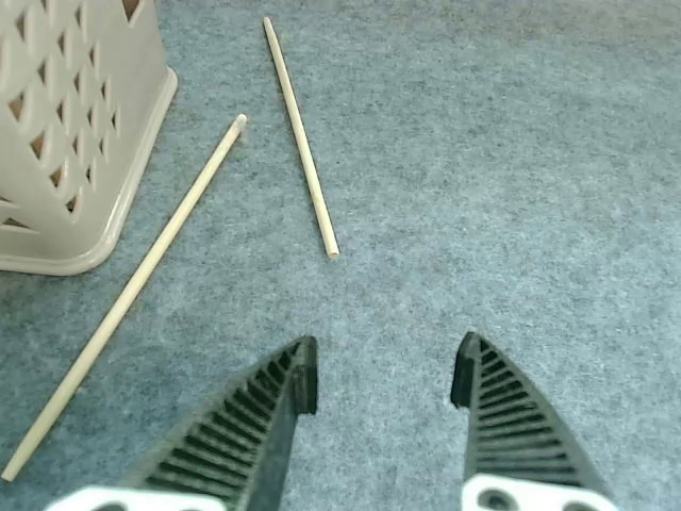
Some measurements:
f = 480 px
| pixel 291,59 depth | 11.9 in |
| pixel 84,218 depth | 7.7 in |
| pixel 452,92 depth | 11.8 in |
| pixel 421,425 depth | 7.3 in |
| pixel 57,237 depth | 7.4 in |
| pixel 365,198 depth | 9.6 in |
